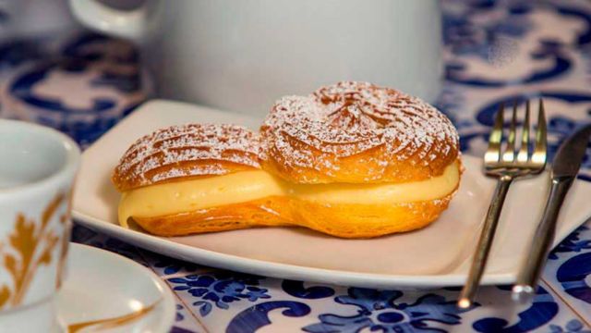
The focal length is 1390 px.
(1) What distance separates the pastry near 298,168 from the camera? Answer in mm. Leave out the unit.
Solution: 503
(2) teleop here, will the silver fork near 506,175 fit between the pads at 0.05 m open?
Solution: yes
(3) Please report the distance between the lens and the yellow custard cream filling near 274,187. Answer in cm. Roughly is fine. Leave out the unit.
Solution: 52
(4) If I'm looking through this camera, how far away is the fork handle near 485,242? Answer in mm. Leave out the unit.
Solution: 487
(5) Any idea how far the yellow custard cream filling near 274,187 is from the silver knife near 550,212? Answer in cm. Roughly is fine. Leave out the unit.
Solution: 10
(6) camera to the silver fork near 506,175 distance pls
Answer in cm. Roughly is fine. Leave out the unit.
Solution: 55
